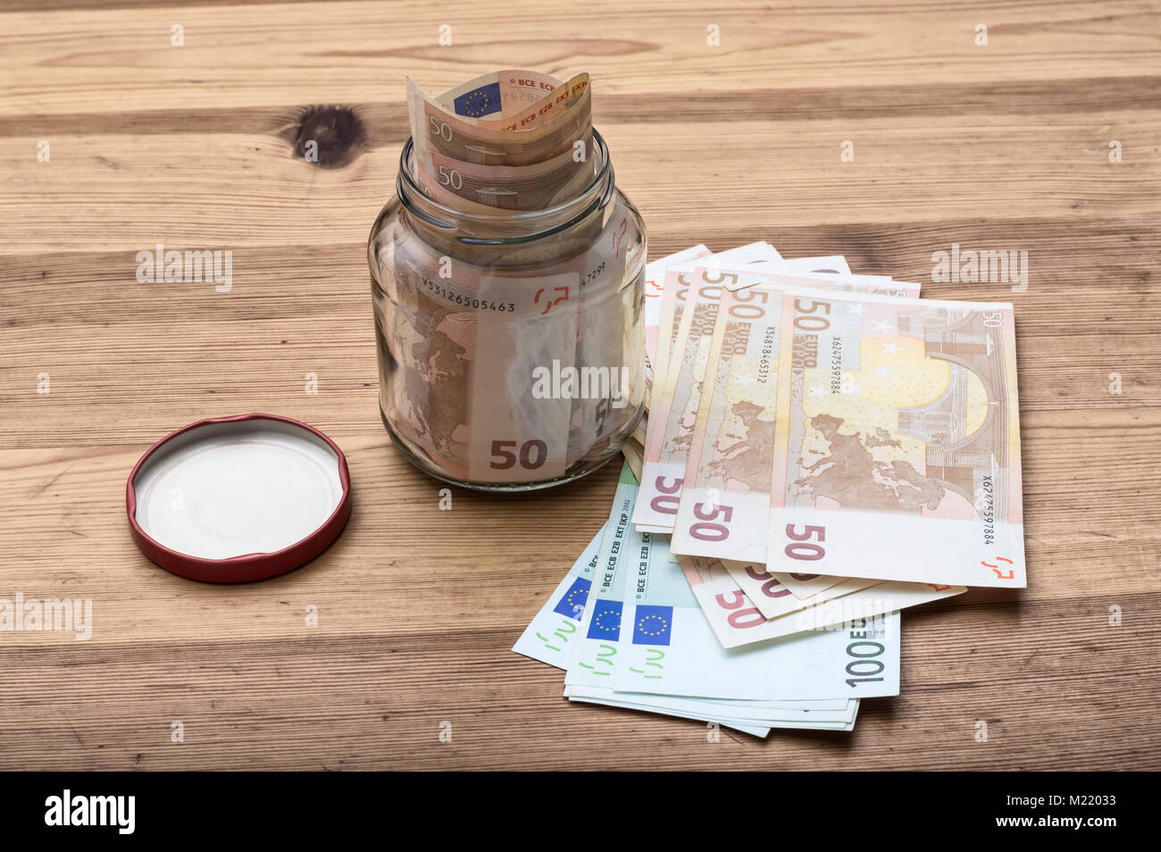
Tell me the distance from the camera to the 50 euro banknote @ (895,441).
20.6 inches
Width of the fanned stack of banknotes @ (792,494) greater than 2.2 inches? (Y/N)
Y
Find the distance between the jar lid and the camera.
20.0 inches
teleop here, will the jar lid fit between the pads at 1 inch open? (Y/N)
N
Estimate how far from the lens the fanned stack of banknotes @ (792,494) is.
20.0 inches
